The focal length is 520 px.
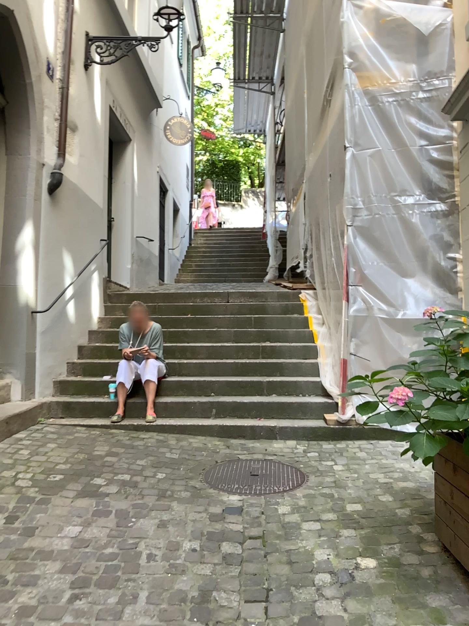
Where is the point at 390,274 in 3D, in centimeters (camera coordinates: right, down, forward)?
(133, -32, 448)

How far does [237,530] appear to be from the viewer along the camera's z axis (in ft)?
8.70

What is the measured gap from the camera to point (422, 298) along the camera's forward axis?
4383mm

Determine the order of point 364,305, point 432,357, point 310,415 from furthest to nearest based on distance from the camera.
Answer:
point 310,415
point 364,305
point 432,357

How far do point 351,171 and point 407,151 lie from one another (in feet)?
1.63

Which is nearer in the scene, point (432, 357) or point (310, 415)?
point (432, 357)

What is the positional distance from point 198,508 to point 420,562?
120 cm

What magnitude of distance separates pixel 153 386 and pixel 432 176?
3062mm

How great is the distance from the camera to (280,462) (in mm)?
3732

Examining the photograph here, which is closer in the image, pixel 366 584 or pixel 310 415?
pixel 366 584

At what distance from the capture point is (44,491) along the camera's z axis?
9.93 ft

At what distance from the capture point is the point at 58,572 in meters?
2.26

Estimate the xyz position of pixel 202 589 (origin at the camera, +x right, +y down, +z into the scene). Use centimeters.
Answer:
(-13, 114, 215)

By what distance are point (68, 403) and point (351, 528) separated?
3.20 meters

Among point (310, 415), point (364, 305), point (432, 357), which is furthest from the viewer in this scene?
point (310, 415)

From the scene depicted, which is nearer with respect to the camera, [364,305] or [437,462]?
[437,462]

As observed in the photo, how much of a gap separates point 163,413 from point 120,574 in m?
2.63

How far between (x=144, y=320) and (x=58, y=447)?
1.40 m

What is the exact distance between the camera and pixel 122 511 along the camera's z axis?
283 centimetres

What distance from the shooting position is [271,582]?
2195 mm

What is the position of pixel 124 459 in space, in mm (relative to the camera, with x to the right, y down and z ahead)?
(-772, 1033, 3643)

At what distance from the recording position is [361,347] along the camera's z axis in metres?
4.50

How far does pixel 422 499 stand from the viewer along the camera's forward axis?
2920 millimetres
